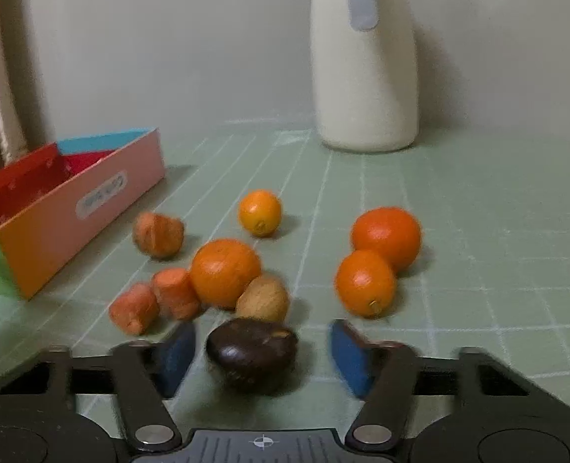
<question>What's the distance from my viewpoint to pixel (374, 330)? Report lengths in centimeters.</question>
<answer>17</answer>
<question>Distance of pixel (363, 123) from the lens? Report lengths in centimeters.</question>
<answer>39</answer>
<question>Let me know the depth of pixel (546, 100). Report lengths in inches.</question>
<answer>18</answer>
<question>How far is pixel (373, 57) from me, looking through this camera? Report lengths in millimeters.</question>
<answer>355</answer>
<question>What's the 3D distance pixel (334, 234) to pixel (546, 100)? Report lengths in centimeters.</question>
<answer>47</answer>
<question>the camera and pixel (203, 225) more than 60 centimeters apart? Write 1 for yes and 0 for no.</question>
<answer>0</answer>
